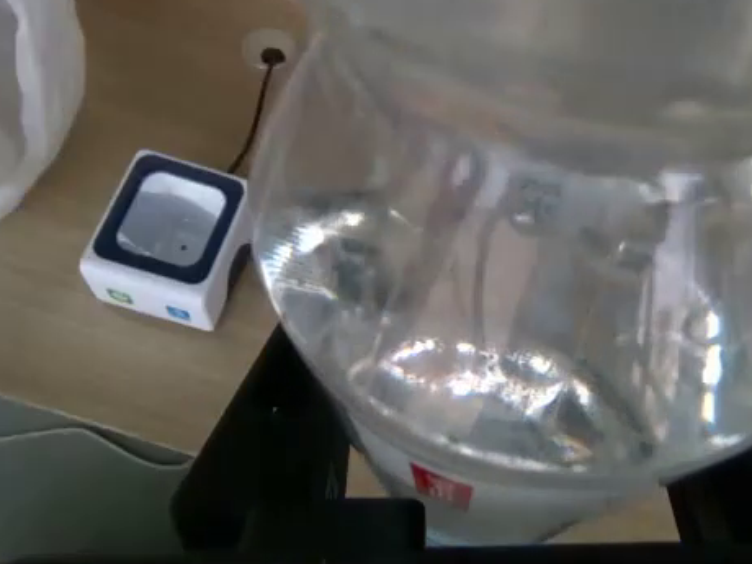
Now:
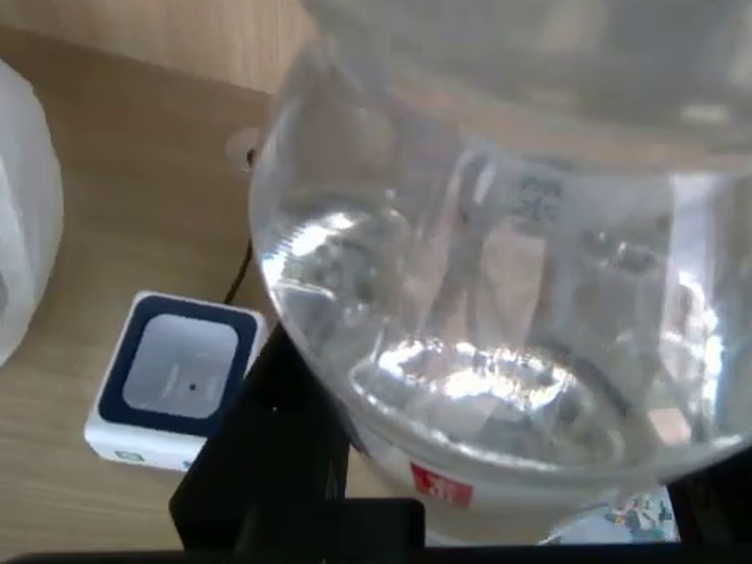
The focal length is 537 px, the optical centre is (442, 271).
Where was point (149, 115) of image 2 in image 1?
[174, 8]
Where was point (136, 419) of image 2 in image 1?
[127, 259]
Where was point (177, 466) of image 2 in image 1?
[161, 312]
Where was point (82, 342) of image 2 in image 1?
[91, 202]
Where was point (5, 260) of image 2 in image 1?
[25, 113]
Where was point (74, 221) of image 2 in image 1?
[95, 96]
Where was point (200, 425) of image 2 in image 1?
[184, 272]
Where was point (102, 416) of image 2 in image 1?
[96, 252]
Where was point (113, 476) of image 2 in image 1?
[107, 318]
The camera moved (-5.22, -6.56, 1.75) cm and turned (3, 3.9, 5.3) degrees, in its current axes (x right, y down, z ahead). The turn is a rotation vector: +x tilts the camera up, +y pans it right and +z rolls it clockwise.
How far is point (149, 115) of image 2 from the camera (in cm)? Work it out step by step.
Match in image 1: (174, 8)
Lens distortion: small
With the camera's turn undone = (174, 8) rotated by (-3, -3.9, -5.3) degrees = (111, 60)
Disparity in y = 60 − 115 = -55 px
Pixels from centre = 60 − 271 = -211 px
Depth = (focal length × move down − pixels from centre × move ahead) / disparity = (537 × (-6.56) − (-211) × 1.75) / (-55) = (-3522.72 − (-369.25)) / (-55) = -3153.47 / (-55) = 57.3 cm
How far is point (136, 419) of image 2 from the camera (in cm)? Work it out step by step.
Match in image 1: (127, 259)
Lens distortion: small
With the camera's turn undone = (127, 259) rotated by (-3, -3.9, -5.3) degrees = (77, 319)
Disparity in y = 319 − 419 = -100 px
Pixels from centre = 319 − 271 = 48 px
Depth = (focal length × move down − pixels from centre × move ahead) / disparity = (537 × (-6.56) − 48 × 1.75) / (-100) = (-3522.72 − 84) / (-100) = -3606.72 / (-100) = 36.1 cm
